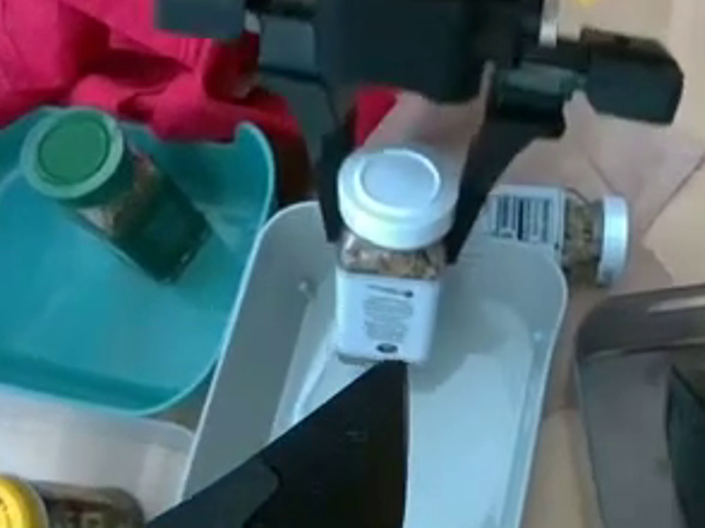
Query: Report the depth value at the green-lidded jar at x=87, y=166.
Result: ~13.0 in
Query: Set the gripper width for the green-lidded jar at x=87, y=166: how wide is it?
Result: ~1.5 in
